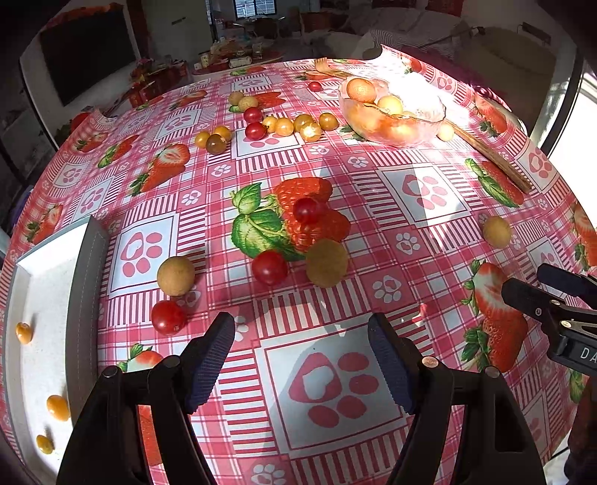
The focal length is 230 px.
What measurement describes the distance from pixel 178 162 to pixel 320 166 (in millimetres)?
160

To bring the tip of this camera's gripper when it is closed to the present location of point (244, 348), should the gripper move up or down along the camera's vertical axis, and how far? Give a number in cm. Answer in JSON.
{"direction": "down", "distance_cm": 1.9}

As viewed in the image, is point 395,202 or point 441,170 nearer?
point 395,202

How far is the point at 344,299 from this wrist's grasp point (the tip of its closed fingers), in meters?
0.028

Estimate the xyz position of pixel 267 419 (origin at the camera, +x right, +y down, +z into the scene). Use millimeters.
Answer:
(-18, 90, 102)

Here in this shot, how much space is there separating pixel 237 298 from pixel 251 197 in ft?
0.284

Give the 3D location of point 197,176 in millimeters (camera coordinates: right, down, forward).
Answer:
(-102, -78, 203)

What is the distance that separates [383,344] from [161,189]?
0.764 ft

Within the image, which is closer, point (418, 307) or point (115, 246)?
point (418, 307)

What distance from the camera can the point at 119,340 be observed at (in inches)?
4.81

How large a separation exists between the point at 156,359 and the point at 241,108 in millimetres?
303

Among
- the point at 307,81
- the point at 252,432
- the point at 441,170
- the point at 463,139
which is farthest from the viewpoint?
the point at 307,81

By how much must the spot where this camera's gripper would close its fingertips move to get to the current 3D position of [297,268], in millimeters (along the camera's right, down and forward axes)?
(-2, -26, 18)

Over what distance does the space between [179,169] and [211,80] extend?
38.1 centimetres

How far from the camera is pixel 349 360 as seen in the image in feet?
0.386

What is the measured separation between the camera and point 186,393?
6.0cm

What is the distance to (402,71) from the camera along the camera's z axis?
367 millimetres

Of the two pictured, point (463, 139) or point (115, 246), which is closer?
point (115, 246)

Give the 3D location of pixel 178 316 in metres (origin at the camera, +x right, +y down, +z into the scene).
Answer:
(-0.073, 0.037, 0.120)

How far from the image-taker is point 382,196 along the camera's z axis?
0.178 meters

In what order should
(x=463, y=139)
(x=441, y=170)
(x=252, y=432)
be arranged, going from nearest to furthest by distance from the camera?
(x=252, y=432) → (x=441, y=170) → (x=463, y=139)

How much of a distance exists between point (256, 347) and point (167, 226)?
0.128m

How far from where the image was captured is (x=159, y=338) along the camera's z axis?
4.94 inches

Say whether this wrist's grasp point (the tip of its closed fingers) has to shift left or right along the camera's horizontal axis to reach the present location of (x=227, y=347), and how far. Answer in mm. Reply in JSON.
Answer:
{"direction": "left", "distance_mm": 35}

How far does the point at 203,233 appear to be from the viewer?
0.166 metres

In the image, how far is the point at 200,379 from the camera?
7.0cm

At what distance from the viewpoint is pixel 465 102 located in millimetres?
263
